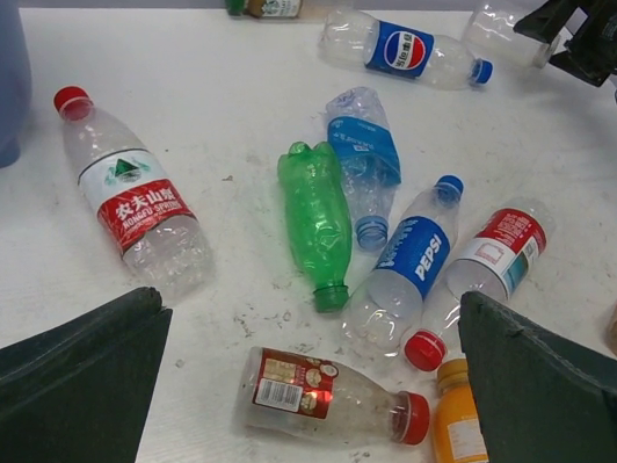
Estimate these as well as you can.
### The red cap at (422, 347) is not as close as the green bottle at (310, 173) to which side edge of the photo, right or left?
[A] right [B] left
[B]

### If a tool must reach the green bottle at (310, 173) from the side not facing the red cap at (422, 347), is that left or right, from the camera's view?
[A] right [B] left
[B]

